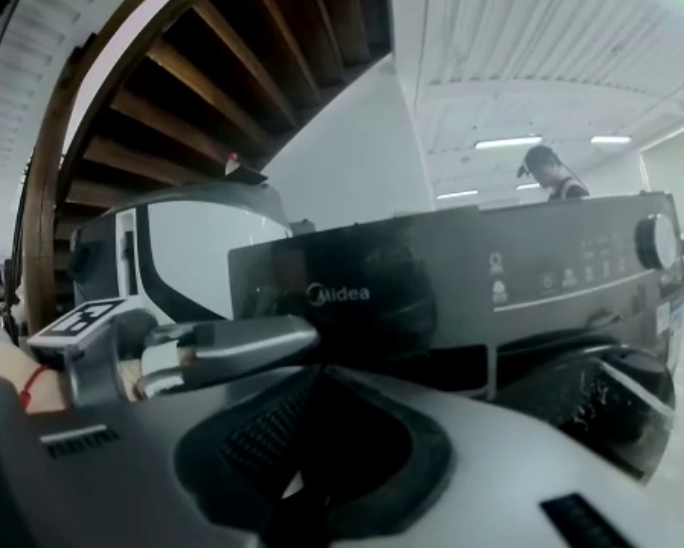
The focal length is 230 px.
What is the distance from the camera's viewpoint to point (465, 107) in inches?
89.08

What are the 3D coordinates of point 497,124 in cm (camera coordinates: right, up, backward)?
(233.2, 213.9, -262.8)

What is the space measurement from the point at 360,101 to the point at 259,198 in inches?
62.75

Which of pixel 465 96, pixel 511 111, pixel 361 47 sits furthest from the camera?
pixel 511 111

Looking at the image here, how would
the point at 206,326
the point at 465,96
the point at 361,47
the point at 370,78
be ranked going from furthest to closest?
the point at 465,96 > the point at 370,78 > the point at 361,47 > the point at 206,326

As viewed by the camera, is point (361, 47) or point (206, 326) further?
point (361, 47)

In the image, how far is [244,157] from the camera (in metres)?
1.60

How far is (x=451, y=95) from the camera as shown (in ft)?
6.31

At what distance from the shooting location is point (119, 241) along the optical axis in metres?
0.40

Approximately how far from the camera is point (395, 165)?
159.0 centimetres

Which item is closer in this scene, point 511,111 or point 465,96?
point 465,96

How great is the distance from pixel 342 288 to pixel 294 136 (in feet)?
6.04

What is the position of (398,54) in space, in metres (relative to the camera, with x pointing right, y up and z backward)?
(0.467, 1.670, -1.294)

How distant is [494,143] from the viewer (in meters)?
2.73

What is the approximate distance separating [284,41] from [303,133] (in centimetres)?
74.1

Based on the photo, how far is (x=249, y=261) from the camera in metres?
0.18

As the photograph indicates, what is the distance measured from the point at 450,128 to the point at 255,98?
111.26 inches

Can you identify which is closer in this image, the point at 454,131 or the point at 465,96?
the point at 465,96

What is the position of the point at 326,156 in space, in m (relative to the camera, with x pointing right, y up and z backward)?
(-0.110, 0.906, -1.620)

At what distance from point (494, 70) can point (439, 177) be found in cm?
248.7

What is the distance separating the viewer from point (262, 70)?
1.02 m

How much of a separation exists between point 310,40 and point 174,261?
5.098ft

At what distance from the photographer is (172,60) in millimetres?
616
